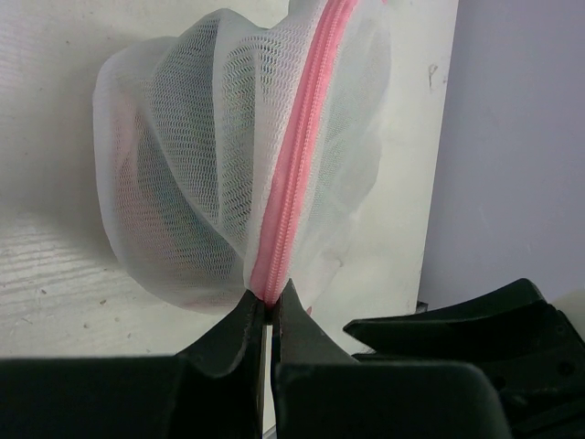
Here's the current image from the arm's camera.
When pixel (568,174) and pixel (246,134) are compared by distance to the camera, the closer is pixel (246,134).
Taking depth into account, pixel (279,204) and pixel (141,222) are nine centimetres apart.
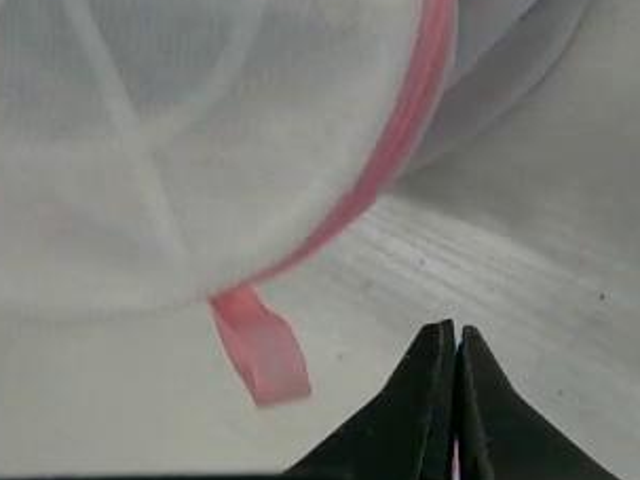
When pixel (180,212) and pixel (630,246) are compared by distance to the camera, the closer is pixel (180,212).
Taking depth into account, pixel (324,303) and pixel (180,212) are twelve centimetres apart.
